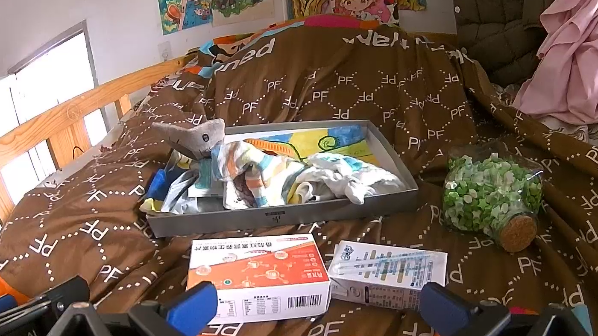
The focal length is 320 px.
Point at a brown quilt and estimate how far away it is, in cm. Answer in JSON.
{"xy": [429, 99], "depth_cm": 57.9}
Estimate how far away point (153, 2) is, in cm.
99.1
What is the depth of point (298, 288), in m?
0.259
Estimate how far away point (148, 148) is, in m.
0.476
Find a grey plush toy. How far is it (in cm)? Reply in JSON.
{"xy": [194, 143], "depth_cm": 37.7}
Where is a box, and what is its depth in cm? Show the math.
Location: (263, 278)
Edges: (187, 283), (327, 275)
Size in pixels = √((327 - 187)² + (283 - 275)²) = 140 px
True size ≈ 12.0 cm
Depth = focal length × true size / size in pixels = 320 × 12.0 / 140 = 27.4 cm
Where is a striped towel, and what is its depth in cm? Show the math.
Location: (271, 176)
Edges: (212, 160), (292, 188)
Size in pixels = √((292 - 212)² + (188 - 160)²) = 85 px
True size ≈ 10.4 cm
Depth = focal length × true size / size in pixels = 320 × 10.4 / 85 = 39.2 cm
